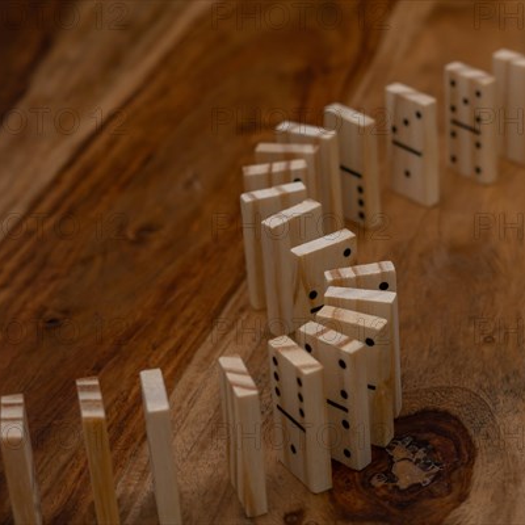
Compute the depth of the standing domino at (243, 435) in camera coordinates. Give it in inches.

25.0 in

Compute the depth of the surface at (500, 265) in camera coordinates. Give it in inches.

30.1 in

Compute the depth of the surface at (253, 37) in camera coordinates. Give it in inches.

36.5 in

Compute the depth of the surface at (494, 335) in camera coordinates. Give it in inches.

28.4 in

